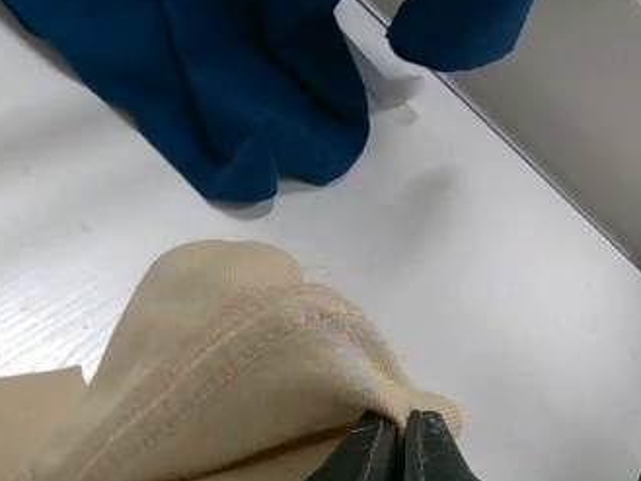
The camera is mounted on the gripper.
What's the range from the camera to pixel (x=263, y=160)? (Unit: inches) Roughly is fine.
Pixel (x=263, y=160) sits 19 inches from the camera.

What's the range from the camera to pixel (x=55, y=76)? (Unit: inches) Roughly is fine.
Pixel (x=55, y=76) sits 19 inches from the camera.

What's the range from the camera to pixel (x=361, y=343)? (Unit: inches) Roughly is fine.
Pixel (x=361, y=343) sits 6 inches from the camera.

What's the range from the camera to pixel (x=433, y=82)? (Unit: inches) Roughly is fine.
Pixel (x=433, y=82) sits 27 inches from the camera.

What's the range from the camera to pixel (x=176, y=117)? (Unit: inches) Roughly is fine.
Pixel (x=176, y=117) sits 20 inches from the camera.

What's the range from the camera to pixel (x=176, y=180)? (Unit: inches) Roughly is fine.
Pixel (x=176, y=180) sits 19 inches from the camera.

